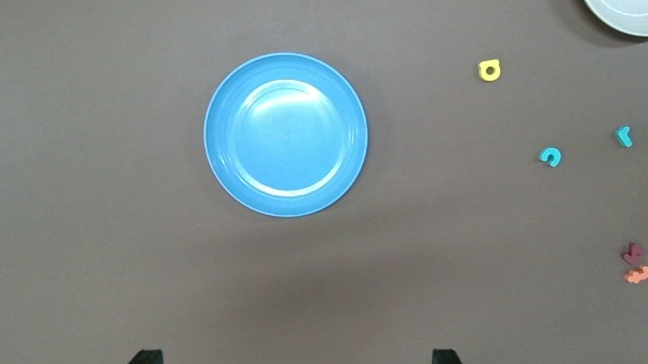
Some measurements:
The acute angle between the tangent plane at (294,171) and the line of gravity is 90 deg.
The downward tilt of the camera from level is 82 deg.
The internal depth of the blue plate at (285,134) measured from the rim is 1.4 cm.
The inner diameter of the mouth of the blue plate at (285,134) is 18.5 cm.
